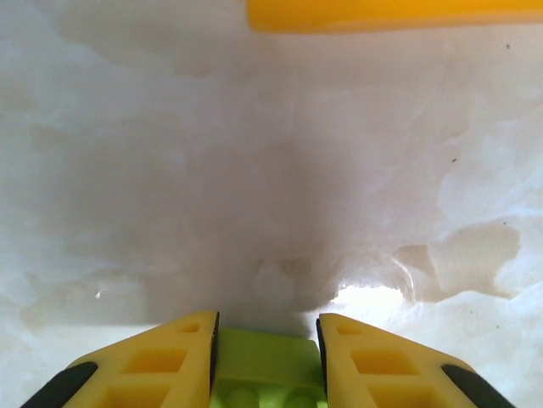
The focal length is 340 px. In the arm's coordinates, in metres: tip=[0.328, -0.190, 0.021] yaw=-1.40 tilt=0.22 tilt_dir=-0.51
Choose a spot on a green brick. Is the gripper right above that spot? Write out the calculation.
Green brick: pixel (265, 367)
Going straight down, the gripper lands at: (268, 328)
Gap right in the image ≈ -0.003 m
Gap up in the image ≈ -0.001 m
Image right, in the arm's axes = (cos(yaw), sin(yaw)) = (cos(-1.40), sin(-1.40)) = (0.170, -0.985)
Image up, in the arm's axes = (-sin(yaw), cos(yaw)) = (0.985, 0.170)
Move = gap right × image right + gap up × image up = -0.003 × (0.170, -0.985) + (-0.001) × (0.985, 0.170) = (-0.001, 0.003) m
Target = tip + move = (0.328, -0.190) + (-0.001, 0.003) = (0.327, -0.187) m
Distance to move = √((-0.001)² + 0.003²) = 0.003 m
Lined up (within 0.02 m)? 0.003 < 0.02, so yes
